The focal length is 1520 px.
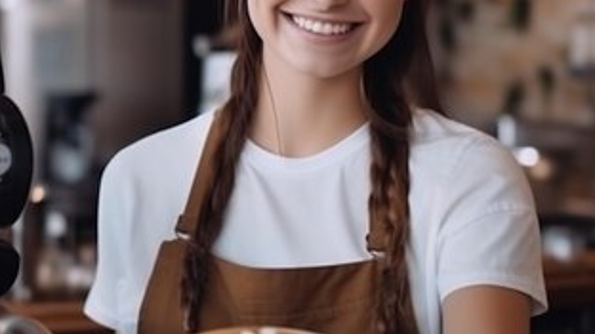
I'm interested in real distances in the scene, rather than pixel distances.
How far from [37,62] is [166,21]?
29.6 inches

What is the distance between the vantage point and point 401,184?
1.48 m

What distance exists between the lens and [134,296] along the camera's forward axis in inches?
61.2

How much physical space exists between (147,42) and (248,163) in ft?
17.8

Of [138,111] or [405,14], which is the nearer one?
[405,14]

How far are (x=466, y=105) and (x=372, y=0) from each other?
494 cm

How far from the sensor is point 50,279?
3846 mm

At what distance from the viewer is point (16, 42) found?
7259mm

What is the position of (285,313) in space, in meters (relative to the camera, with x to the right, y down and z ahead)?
(-0.01, 0.14, 1.46)

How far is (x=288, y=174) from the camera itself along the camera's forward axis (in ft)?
5.04

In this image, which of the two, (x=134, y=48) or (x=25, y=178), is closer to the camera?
(x=25, y=178)

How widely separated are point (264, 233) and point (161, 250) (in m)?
0.11

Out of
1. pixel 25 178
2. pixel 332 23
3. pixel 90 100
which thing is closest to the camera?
pixel 25 178

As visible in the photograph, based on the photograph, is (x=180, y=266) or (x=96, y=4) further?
(x=96, y=4)

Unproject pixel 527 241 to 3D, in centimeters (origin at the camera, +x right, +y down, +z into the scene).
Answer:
(21, 7, 142)

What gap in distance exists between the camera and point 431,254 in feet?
4.73

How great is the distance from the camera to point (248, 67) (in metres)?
1.61

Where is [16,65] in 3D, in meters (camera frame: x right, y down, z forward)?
(-1.37, -0.49, 7.33)

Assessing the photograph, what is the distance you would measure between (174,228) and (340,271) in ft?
0.60

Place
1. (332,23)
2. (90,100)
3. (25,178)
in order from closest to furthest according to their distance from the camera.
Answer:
(25,178)
(332,23)
(90,100)

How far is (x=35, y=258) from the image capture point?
355cm

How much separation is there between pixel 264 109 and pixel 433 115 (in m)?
0.17

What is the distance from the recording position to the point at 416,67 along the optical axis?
62.5 inches
